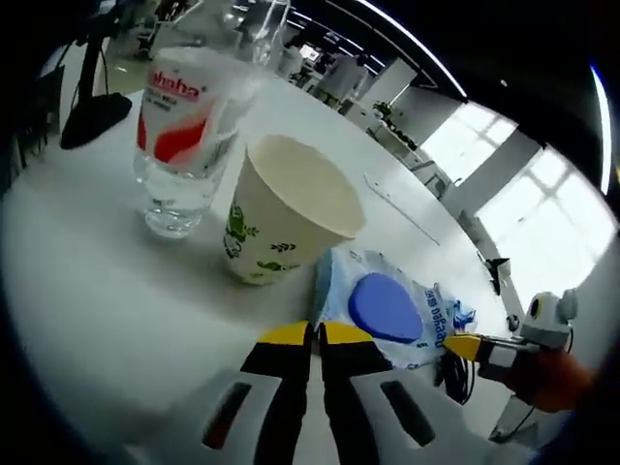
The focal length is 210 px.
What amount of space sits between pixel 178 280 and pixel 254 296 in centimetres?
5.4

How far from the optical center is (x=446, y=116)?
3.538 m

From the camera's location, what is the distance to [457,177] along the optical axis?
9.637 ft

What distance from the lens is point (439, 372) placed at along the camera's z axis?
0.184m

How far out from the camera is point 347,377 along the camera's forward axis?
6.1 cm

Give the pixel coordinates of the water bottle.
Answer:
[190,135]

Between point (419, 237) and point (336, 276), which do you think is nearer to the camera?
point (336, 276)

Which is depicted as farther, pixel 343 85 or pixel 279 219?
pixel 343 85

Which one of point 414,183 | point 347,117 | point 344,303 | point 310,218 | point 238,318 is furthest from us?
point 347,117

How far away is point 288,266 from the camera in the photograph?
11.4 centimetres

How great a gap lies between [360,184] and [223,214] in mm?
281

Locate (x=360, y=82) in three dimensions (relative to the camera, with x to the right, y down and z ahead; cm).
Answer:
(57.9, -193.7, 209.8)

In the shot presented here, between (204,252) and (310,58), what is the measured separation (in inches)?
131.27

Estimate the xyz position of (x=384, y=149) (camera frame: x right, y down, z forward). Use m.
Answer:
(0.310, -0.376, 0.847)

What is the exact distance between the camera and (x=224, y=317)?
0.364ft

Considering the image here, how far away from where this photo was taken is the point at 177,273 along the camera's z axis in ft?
0.353

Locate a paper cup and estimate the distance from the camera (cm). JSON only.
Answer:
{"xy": [280, 220], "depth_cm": 8.5}

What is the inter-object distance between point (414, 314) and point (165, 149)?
24.7 cm

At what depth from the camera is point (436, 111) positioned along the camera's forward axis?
3.857 m
